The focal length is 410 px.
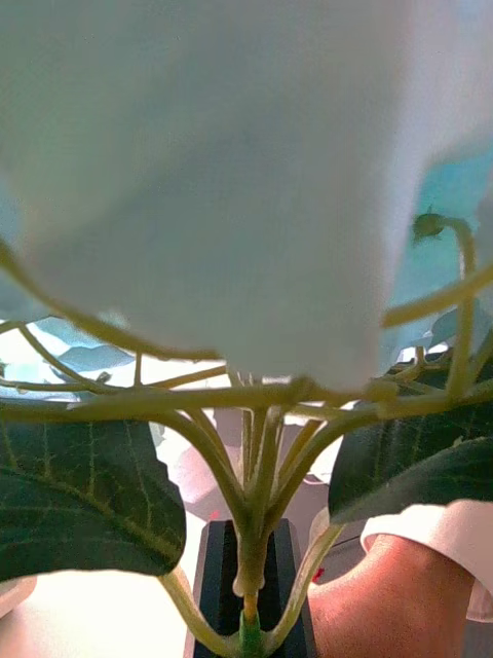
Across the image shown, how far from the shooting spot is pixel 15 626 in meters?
0.541

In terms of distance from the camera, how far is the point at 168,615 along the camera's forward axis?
1.699 feet

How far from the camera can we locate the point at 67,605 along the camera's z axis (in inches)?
22.03

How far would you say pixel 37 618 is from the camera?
54.7 cm
